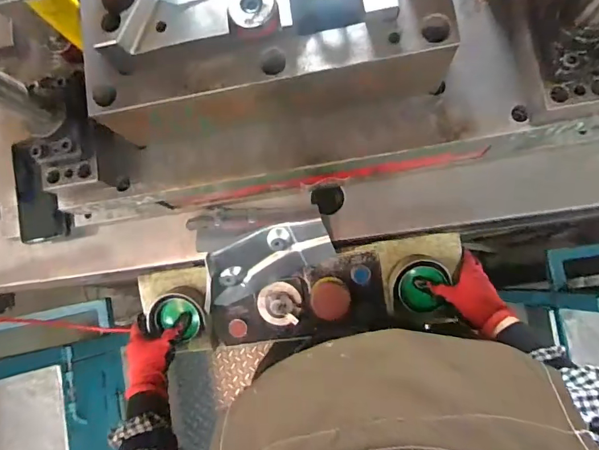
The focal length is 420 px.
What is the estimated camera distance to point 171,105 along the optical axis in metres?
0.517

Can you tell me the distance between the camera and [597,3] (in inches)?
15.02

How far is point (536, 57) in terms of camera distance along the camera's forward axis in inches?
17.65

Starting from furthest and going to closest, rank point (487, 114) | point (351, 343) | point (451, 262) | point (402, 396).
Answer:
1. point (451, 262)
2. point (487, 114)
3. point (351, 343)
4. point (402, 396)

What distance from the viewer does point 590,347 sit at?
94.2 centimetres

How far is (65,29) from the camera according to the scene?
466 mm

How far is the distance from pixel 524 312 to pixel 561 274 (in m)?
0.189

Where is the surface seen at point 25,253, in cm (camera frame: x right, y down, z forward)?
(-45.3, 4.7, 69.2)

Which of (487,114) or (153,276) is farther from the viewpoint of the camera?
(153,276)

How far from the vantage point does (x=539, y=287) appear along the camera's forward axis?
1.092 meters

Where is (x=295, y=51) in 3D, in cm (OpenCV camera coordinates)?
(-0.4, -17.4, 42.3)

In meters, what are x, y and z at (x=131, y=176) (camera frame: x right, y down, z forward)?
(-0.215, -0.062, 0.536)

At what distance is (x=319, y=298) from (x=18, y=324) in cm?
92.6

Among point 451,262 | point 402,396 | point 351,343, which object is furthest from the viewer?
point 451,262

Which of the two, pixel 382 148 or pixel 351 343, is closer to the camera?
pixel 351 343

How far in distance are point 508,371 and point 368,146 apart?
0.285 metres

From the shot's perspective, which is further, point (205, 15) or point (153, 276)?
point (153, 276)

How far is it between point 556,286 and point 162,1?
1.025 meters

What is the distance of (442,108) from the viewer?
0.494 m

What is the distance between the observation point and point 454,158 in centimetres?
56.7

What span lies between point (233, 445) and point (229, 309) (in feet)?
1.213

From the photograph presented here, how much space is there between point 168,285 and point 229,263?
13.1 centimetres

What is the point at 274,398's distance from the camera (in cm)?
33.8
